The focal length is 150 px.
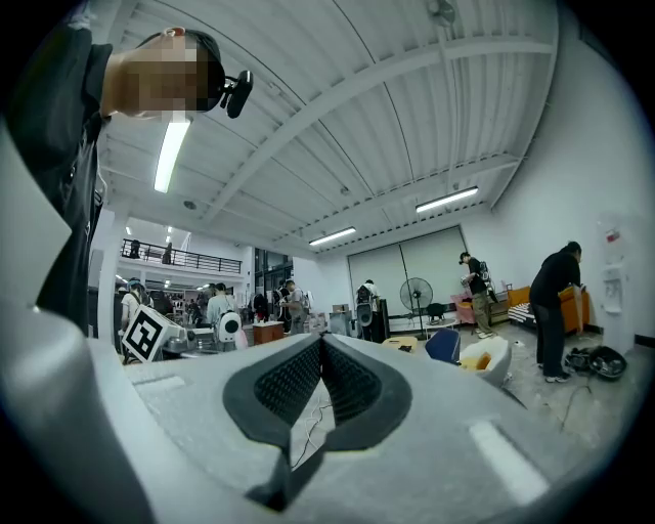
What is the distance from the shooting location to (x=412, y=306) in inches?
137.44

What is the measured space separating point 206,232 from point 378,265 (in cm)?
465.9

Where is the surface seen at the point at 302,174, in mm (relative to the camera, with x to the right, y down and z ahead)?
(-311, -1235, 2086)

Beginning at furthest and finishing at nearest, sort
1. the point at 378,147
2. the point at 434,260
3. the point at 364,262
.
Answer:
the point at 364,262
the point at 434,260
the point at 378,147

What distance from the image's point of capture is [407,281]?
353.6cm

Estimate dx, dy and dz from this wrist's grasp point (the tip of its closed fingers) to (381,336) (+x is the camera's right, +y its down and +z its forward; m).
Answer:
(1.308, 1.692, 3.090)

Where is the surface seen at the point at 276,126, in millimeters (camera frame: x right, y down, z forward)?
(-502, -1424, 1325)

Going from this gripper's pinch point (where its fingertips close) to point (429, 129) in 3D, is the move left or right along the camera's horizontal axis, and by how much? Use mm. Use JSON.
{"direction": "right", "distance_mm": 1301}

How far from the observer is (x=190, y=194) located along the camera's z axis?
79.05 inches

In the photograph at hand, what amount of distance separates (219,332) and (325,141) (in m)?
2.79

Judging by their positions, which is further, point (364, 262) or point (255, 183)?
point (364, 262)

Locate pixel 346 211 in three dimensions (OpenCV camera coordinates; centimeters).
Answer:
(46.4, -99.0, 310.1)

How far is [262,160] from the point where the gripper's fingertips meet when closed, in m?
1.96

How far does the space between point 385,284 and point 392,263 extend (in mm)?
652

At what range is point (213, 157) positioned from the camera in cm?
150.2

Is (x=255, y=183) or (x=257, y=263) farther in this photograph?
(x=257, y=263)

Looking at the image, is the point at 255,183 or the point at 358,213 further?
the point at 358,213

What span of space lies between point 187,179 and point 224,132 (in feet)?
3.43

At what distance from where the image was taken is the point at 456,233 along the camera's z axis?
3458 mm

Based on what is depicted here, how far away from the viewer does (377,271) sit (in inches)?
182.90

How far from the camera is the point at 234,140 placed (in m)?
1.38

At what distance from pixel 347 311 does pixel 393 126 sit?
168.62 inches

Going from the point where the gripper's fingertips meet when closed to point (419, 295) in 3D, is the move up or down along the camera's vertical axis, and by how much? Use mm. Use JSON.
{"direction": "down", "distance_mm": 803}

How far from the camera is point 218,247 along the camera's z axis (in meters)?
5.26

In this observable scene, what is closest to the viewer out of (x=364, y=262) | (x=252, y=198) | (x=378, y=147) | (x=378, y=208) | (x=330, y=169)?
(x=378, y=147)

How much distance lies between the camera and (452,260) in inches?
136.54

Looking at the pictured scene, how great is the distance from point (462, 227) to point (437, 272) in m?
1.40
